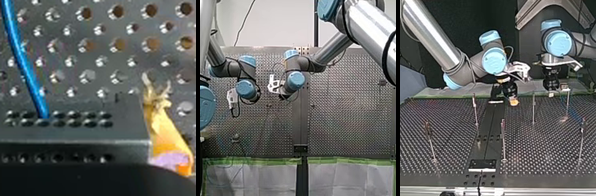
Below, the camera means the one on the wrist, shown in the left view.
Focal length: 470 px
What depth does the camera see the surface at (98, 53) at? Roughly is fine. 30cm.
Is the surface at (62, 18) farther from the camera than the surface at (157, 119), or is it the other way around? The surface at (62, 18).
what depth is the surface at (51, 89) at
Roughly is fine. 31cm.
Camera-to-surface at (53, 60) range? Roughly is fine. 30cm.
Compute the depth of the surface at (177, 22) in camera coordinates. Roughly is fine. 28cm.
Determine the distance from the surface at (157, 119) to the surface at (51, 89). Roughly is fine. 19cm.
Camera-to-surface at (94, 127) range? Roughly is fine. 11cm.
